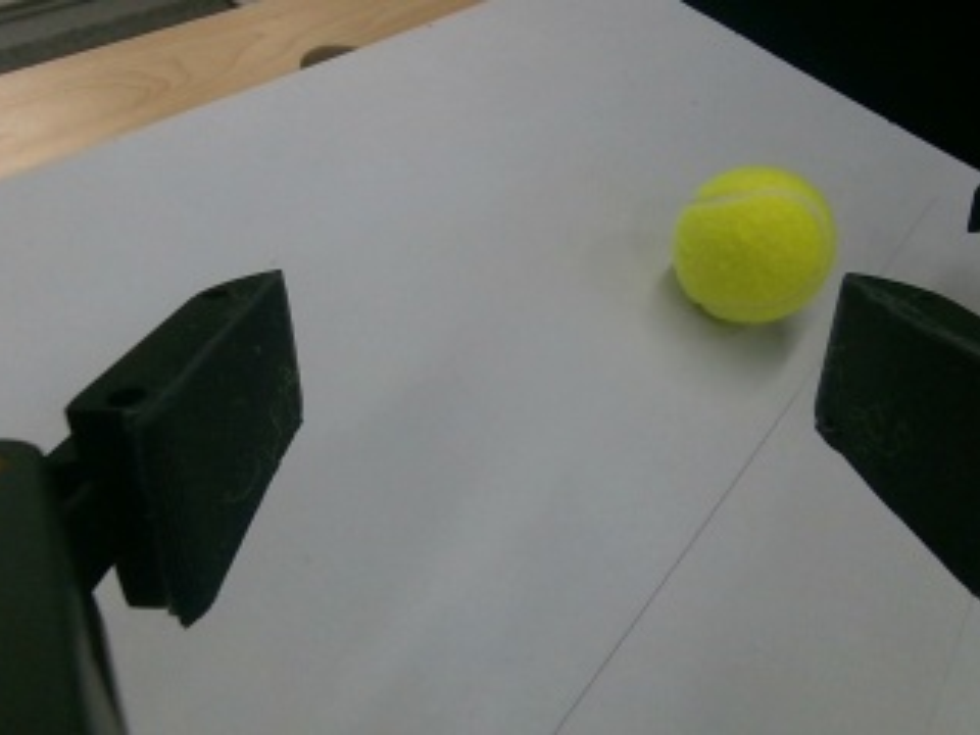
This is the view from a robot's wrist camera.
To grasp the loose ball, what opening width is needed? Answer in centimeters. Digits only.
=> 6.4
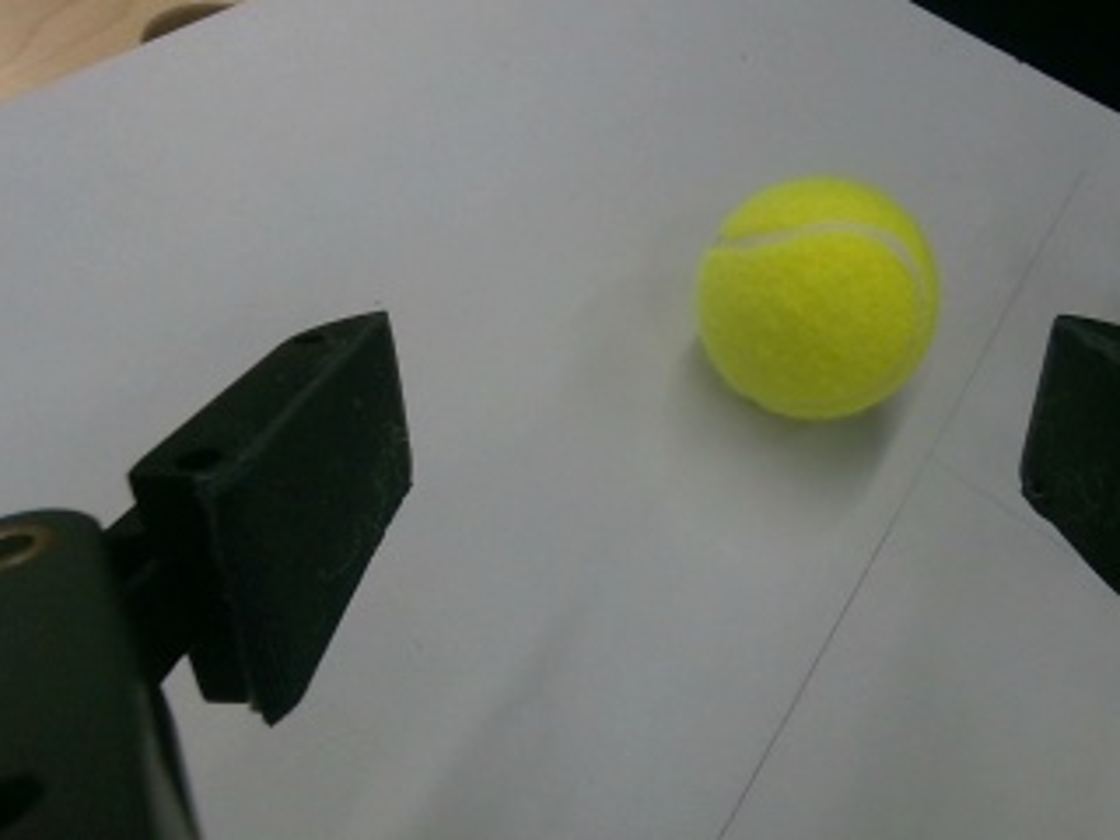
To grasp the ball, what opening width is needed? Answer in centimeters. Digits only.
=> 6.3
